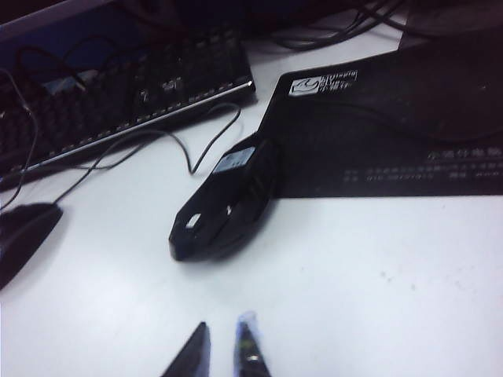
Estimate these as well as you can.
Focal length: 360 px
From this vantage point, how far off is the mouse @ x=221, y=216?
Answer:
9.1 in
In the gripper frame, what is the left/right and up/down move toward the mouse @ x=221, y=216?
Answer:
Left 0.6 in; down 2.2 in
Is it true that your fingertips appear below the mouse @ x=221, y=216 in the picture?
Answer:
Yes
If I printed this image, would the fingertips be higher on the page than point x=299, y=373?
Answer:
Yes
